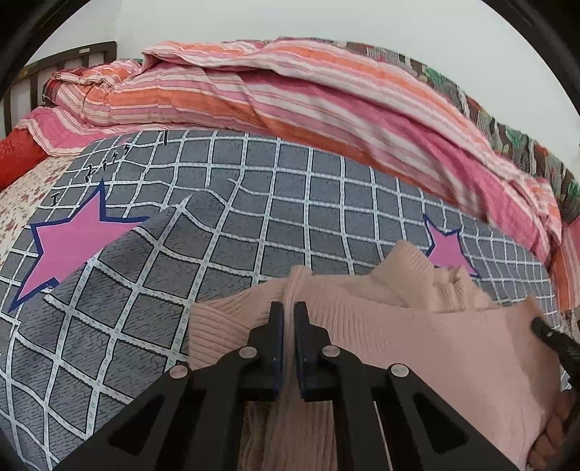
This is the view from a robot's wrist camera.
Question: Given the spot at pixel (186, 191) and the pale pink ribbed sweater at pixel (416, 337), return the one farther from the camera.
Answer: spot at pixel (186, 191)

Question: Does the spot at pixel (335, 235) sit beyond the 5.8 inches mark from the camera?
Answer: yes

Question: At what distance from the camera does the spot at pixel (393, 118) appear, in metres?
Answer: 0.256

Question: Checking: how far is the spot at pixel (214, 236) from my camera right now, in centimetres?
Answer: 19.0

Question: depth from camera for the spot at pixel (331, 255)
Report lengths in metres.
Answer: 0.208

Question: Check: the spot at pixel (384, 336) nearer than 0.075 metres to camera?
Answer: no

